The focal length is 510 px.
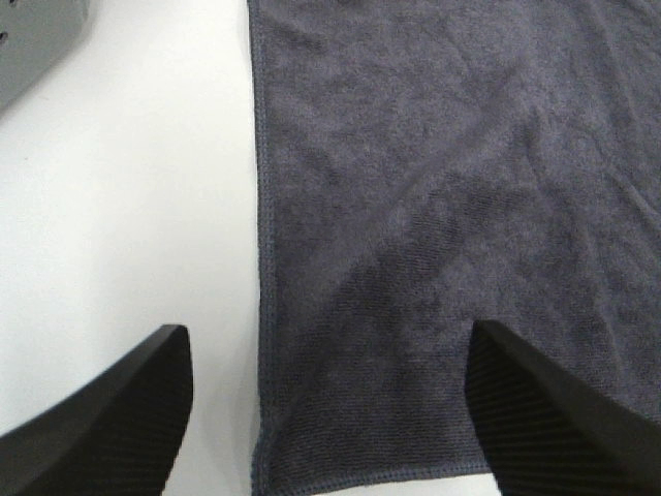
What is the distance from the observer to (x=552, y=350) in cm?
22.6

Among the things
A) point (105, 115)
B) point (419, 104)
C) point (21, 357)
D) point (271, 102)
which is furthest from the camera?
point (419, 104)

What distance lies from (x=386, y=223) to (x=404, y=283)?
2.9cm

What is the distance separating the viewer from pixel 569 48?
0.32 m

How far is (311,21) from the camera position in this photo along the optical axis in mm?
280

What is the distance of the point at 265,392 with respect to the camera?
18.9 cm

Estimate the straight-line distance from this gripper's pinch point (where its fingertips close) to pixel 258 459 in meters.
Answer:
0.08

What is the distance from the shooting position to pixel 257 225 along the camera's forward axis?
0.22 metres

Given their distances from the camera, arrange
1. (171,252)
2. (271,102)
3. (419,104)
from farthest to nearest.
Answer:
(419,104), (271,102), (171,252)

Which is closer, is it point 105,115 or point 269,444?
point 269,444

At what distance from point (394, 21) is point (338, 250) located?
0.15m

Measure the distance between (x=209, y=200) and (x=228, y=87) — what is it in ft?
0.21

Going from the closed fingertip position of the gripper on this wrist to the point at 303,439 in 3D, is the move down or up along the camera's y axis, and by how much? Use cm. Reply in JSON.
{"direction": "down", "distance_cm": 4.6}

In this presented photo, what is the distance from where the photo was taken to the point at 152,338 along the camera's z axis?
10.8 cm

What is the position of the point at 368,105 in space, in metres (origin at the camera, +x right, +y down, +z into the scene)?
(0.020, -0.062, 0.263)

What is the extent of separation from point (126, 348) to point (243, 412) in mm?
49

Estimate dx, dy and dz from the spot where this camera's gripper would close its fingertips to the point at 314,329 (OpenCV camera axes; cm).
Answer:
(-0.6, 0.9, 8.2)

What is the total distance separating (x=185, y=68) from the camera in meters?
0.25

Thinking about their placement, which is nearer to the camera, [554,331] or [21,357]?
[21,357]

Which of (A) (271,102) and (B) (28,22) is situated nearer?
(B) (28,22)

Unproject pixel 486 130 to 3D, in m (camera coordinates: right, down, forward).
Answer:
(0.083, -0.050, 0.269)

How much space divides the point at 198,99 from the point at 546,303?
188mm

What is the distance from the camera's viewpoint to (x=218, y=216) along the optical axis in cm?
21.8

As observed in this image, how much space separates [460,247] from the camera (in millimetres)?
236

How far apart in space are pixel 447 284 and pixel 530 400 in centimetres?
13.8

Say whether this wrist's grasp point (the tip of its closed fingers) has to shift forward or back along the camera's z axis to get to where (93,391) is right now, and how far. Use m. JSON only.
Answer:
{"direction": "back", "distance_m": 0.034}

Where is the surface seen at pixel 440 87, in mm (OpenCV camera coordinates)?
(61, -76, 280)
